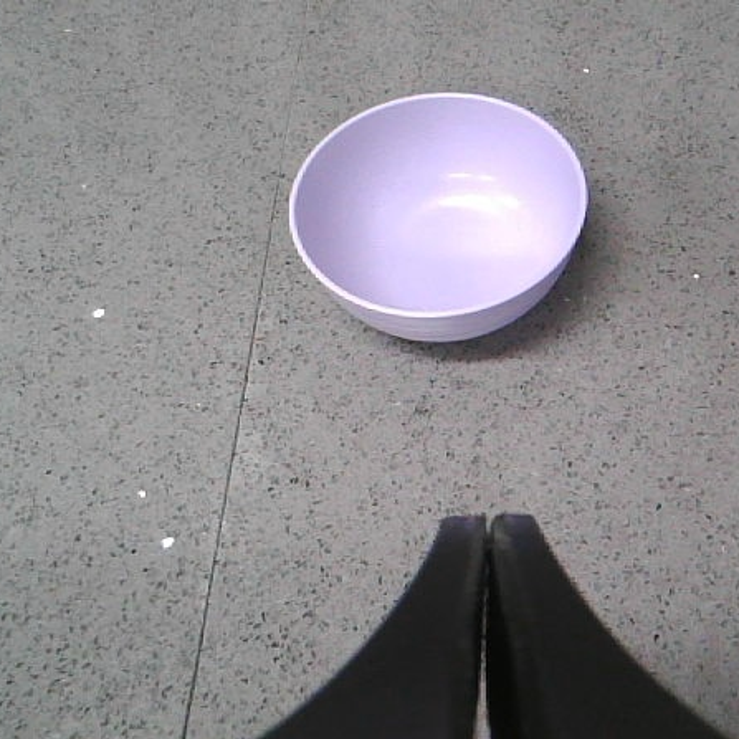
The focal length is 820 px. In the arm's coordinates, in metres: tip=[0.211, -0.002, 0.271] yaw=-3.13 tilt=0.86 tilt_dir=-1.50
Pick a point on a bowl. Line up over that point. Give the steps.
Bowl: pixel (437, 207)
Where the gripper would land: (515, 715)
Error right in the image ≈ -0.039 m
Error up in the image ≈ 0.239 m
Image right, in the arm's axes = (cos(yaw), sin(yaw)) = (cos(-3.13), sin(-3.13)) = (-1.000, -0.012)
Image up, in the arm's axes = (-sin(yaw), cos(yaw)) = (0.012, -1.000)
Move = error right × image right + error up × image up = -0.039 × (-1.000, -0.012) + 0.239 × (0.012, -1.000) = (0.042, -0.239) m
New position = tip + move = (0.211, -0.002) + (0.042, -0.239) = (0.253, -0.241) m
Distance to move = √(0.042² + (-0.239)²) = 0.243 m
Already lined up (within 0.02 m)? 0.243 ≥ 0.02, so no
